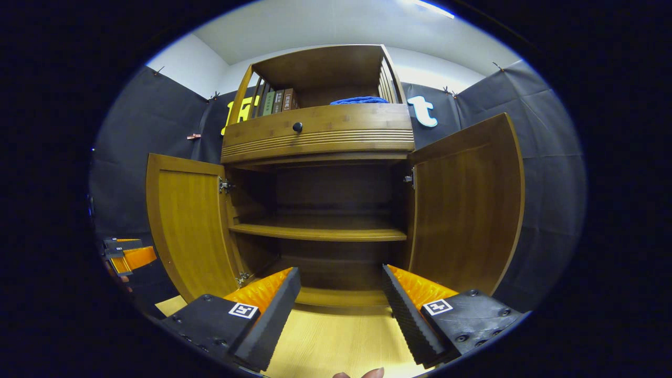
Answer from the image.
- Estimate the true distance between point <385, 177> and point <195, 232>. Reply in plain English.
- Roughly 0.764 m in a straight line.
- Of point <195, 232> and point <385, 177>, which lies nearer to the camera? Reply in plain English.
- Going with point <195, 232>.
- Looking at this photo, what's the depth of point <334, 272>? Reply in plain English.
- About 0.693 m from the camera.
